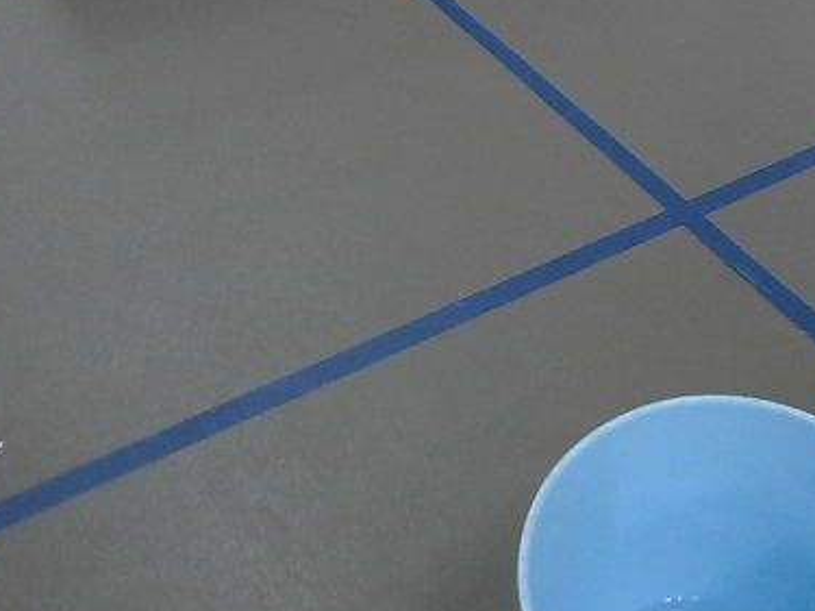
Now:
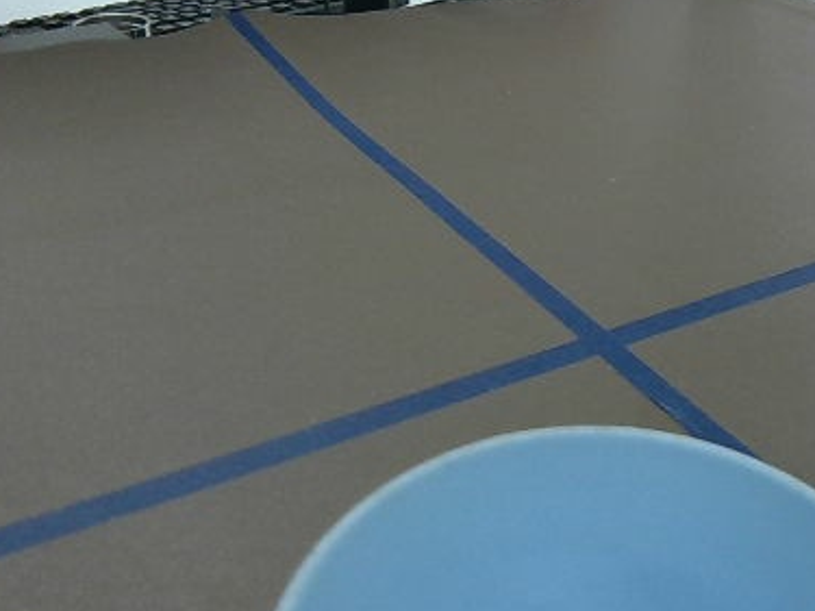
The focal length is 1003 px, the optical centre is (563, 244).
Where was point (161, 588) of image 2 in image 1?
[380, 437]
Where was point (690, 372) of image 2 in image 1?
[761, 239]
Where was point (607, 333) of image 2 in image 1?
[688, 204]
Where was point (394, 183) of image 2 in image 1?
[485, 53]
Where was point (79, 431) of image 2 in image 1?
[281, 310]
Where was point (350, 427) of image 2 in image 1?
[493, 299]
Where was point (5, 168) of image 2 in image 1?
[138, 51]
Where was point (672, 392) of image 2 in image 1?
[748, 258]
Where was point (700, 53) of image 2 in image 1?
out of view
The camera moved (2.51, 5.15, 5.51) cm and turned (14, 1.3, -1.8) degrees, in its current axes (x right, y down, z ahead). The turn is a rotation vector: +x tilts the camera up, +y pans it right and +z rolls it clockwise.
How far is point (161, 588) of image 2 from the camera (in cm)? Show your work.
Match in image 1: (380, 437)
Lens distortion: small
Corrected for the turn = (380, 437) rotated by (-14, -1.3, 1.8) degrees = (330, 704)
Shift in x = 330 − 161 = 169 px
Pixels from centre = 330 − 563 = -233 px
Depth = (focal length × move right − pixels from centre × move ahead) ÷ shift = (1003 × 2.51 − (-233) × 5.51) ÷ 169 = (2517.53 − (-1283.83)) ÷ 169 = 3801.36 ÷ 169 = 22.5 cm
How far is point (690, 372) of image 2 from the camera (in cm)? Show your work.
Match in image 1: (761, 239)
Lens distortion: small
Corrected for the turn = (761, 239) rotated by (-14, -1.3, 1.8) degrees = (739, 494)
Shift in y = 494 − 372 = 122 px
Pixels from centre = 494 − 244 = 250 px
Depth = (focal length × move down − pixels from centre × move ahead) ÷ shift = (1003 × 5.15 − 250 × 5.51) ÷ 122 = (5165.45 − 1377.5) ÷ 122 = 3787.95 ÷ 122 = 31.0 cm
